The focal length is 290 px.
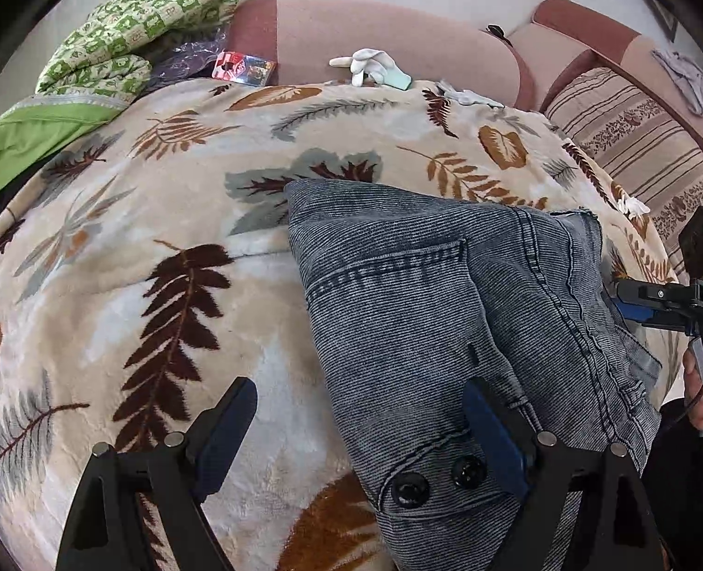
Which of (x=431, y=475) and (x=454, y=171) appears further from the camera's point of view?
(x=454, y=171)

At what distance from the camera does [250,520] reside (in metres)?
0.090

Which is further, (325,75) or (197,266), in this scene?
(325,75)

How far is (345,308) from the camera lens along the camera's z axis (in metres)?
0.126

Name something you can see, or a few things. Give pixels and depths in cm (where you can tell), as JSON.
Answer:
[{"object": "red packet", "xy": [242, 67]}, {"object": "striped cushion", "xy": [638, 137]}, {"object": "green patterned quilt", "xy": [126, 39]}, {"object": "grey-blue denim pants", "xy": [452, 318], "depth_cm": 12.4}, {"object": "leaf-print blanket", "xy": [149, 215], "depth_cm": 18.9}]

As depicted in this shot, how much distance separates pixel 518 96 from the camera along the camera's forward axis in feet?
1.856

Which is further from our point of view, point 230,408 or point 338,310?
point 338,310

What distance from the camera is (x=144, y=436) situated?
0.101 metres

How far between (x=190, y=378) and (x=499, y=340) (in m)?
0.152

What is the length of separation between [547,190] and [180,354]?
41.8cm

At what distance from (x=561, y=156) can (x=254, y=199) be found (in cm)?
57.4

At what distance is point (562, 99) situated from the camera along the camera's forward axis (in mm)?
512

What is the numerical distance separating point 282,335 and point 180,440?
88 mm

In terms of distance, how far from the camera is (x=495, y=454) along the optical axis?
0.070 m

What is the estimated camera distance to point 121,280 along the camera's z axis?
148 mm

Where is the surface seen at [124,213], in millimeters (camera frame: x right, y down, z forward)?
(-199, -67, 187)

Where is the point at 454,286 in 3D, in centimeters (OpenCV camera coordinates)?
(5.0, 0.0, 13.2)

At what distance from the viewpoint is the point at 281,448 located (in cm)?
11.4
